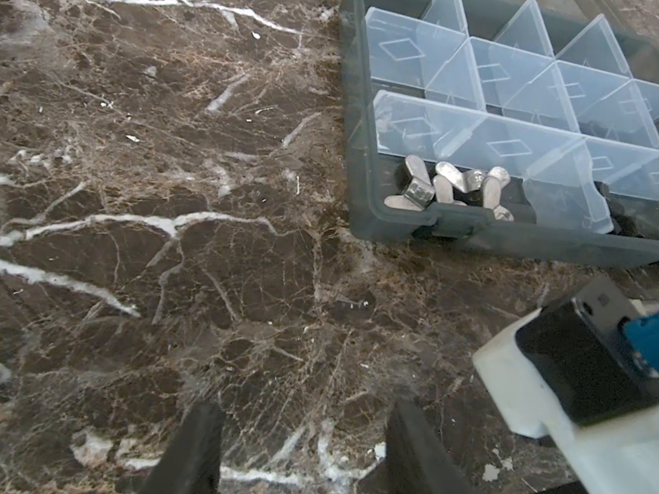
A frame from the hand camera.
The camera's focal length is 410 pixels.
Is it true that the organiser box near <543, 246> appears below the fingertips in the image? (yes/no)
no
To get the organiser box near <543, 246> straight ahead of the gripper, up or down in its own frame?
down
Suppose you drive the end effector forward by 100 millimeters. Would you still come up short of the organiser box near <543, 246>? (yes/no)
yes
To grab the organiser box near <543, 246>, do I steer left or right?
right
